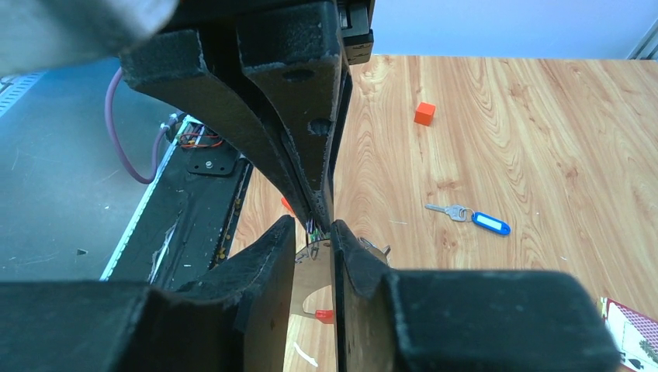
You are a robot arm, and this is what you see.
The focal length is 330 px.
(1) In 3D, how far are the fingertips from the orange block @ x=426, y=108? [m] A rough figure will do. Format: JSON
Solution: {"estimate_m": 0.44}
